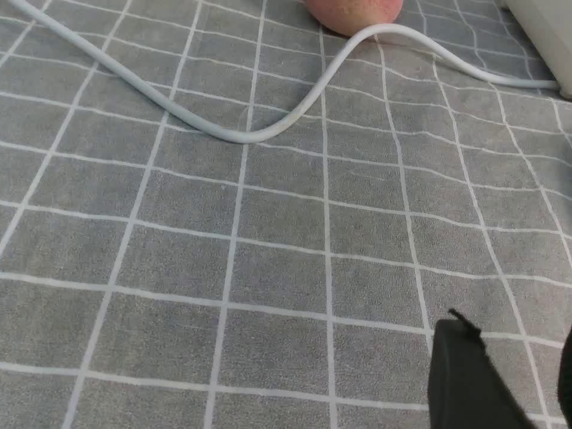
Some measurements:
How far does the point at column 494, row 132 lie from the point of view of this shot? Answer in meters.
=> Its depth is about 0.382 m.
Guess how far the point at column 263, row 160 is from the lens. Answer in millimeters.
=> Close to 300 mm.
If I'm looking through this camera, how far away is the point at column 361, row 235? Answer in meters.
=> Roughly 0.275 m from the viewpoint.
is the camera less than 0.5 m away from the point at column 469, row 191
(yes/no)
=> Yes
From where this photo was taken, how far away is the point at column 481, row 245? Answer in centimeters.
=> 29.1 cm from the camera.
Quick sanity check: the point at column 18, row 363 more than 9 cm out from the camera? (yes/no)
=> Yes
